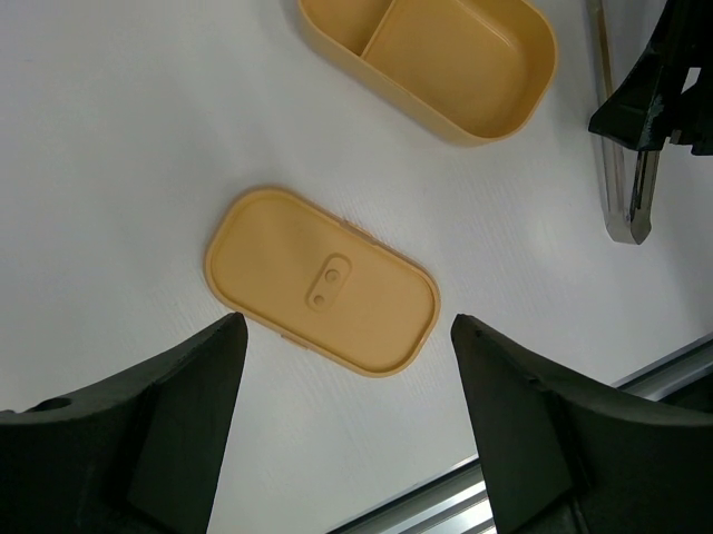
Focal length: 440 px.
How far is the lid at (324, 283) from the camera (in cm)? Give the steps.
Actual span ~ 18.2 cm
Endpoints: (219, 227), (425, 338)
Span in pixels = sqrt((425 - 219)**2 + (338 - 227)**2) = 234 px
Depth = focal length * actual span / span in pixels = 440 * 18.2 / 234 = 34.2 cm
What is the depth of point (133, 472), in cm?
7.2
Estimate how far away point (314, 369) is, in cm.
35.0
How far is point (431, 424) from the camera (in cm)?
37.2
